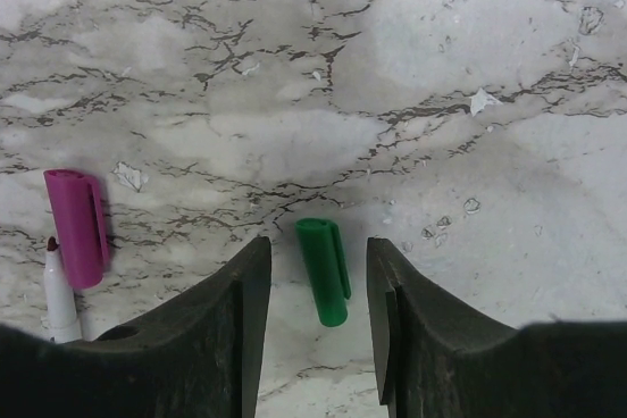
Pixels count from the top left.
[request] which way to nudge the arm for the pen at pixel 58,293, left or right
Reply in plain English.
[reply] Left, I think.
[request] Need depth of the pen at pixel 58,293 from the camera. Reply in plain English.
[reply] Depth: 16 cm.
